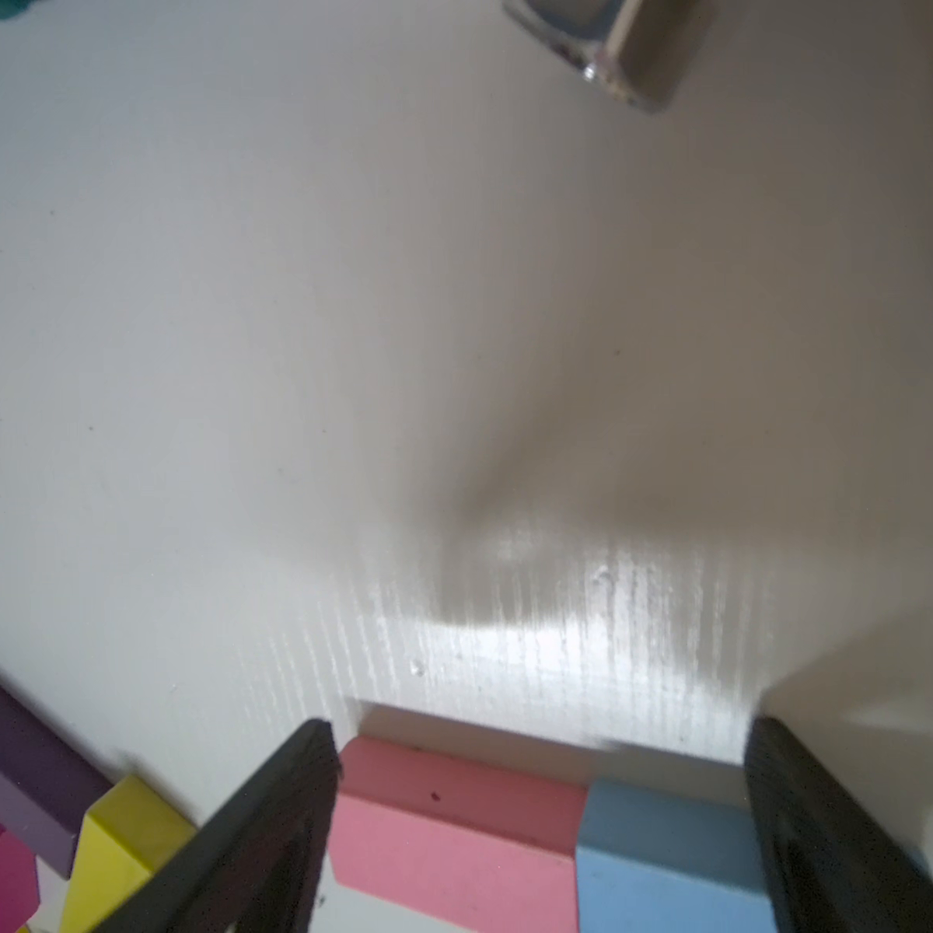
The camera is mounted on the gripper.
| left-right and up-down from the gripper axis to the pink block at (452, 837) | 2 centimeters left; 2 centimeters down |
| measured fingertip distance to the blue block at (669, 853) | 3 centimeters |
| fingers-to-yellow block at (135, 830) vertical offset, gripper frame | 7 centimeters down |
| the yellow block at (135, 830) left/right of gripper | Left |
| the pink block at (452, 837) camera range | 11 centimeters |
